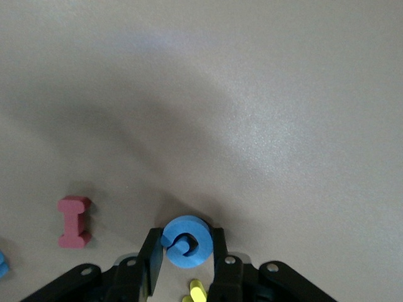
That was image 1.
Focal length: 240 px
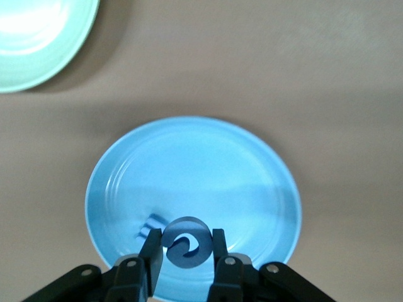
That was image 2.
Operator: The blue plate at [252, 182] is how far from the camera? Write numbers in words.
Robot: nine inches
